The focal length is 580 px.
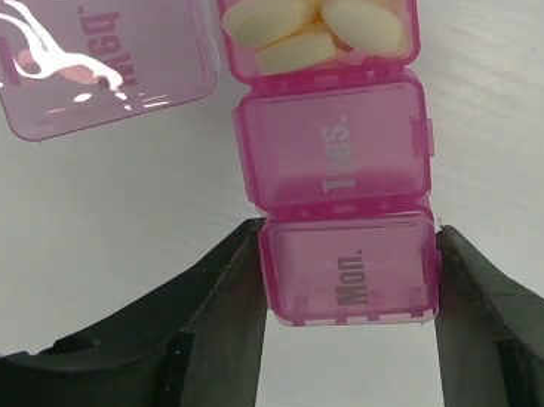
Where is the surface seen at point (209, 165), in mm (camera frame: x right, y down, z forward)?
(-19, -12, 187)

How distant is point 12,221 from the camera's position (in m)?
0.205

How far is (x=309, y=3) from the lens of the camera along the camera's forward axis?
0.109m

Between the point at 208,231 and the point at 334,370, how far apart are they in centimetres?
7.0

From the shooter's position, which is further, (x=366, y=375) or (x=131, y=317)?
(x=366, y=375)

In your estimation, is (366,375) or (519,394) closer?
(519,394)

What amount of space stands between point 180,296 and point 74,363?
33 millimetres

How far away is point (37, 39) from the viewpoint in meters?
0.098

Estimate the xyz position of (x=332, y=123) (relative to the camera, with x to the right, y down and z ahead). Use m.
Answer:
(0.013, -0.016, 0.118)

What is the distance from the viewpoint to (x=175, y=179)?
0.191m

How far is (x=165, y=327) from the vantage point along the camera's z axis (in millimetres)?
86

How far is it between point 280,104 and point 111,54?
0.110 feet

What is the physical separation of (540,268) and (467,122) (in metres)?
0.058

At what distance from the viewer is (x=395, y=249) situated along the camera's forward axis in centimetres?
12.4

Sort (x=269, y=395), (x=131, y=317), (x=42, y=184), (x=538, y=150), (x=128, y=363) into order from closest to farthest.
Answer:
(x=128, y=363) → (x=131, y=317) → (x=538, y=150) → (x=42, y=184) → (x=269, y=395)

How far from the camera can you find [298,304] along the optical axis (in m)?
0.130

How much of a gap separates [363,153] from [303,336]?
107mm

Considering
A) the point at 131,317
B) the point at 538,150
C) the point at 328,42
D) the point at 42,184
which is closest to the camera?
the point at 131,317

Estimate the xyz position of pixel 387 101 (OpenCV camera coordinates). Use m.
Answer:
(0.023, -0.021, 0.114)

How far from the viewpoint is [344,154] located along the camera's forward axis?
4.72 inches

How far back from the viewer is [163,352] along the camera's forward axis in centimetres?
7.5

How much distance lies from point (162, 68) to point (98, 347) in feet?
0.174

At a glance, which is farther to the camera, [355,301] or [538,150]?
[538,150]
